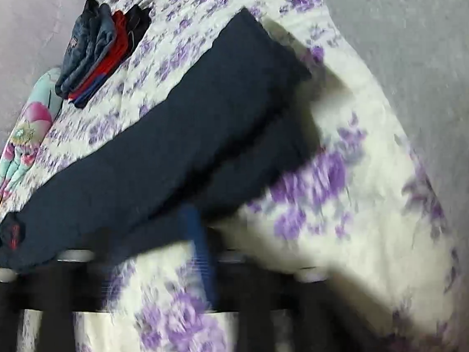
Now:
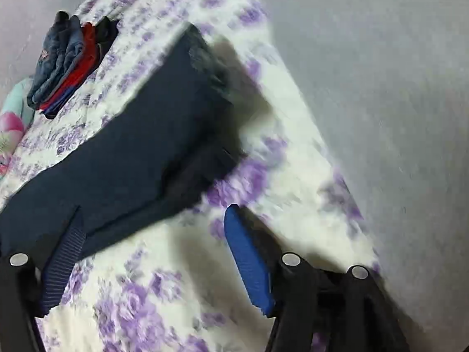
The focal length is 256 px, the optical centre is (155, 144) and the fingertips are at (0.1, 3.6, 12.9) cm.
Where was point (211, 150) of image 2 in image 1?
[277, 139]
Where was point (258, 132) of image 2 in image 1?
[333, 123]
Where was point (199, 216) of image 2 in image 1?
[260, 214]
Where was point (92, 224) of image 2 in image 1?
[131, 219]
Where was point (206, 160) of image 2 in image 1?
[274, 150]
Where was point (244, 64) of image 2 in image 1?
[304, 50]
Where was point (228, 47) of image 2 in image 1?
[282, 32]
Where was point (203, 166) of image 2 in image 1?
[271, 157]
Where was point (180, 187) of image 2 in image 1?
[241, 180]
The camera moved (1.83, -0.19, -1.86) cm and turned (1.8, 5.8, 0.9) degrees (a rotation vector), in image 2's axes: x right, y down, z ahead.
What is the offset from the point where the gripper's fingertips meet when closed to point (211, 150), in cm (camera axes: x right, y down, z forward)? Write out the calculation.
Same point in image 1: (277, 139)
Lens distortion: too large to triangulate
Estimated depth ≈ 12.7 cm
Right of the camera = (x - centre x) * depth / focal length = (211 - 155) * 12.7 / 256 = 2.8 cm
Down from the camera = (y - centre y) * depth / focal length = (150 - 144) * 12.7 / 256 = 0.3 cm
From the fingertips = (right, down, depth) - fingertips = (2.8, 0.3, 12.7) - (0.1, 3.6, 12.9) = (2.7, -3.3, -0.2) cm
Between the fingers? no
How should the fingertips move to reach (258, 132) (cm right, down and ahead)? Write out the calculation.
Same point in image 1: (333, 123)
Lens distortion: too large to triangulate
Estimated depth ≈ 12.3 cm
Right of the camera ≈ 5.3 cm
Down from the camera ≈ -0.6 cm
From the fingertips = (right, down, depth) - fingertips = (5.3, -0.6, 12.3) - (0.1, 3.6, 12.9) = (5.2, -4.2, -0.6) cm
Between the fingers? no
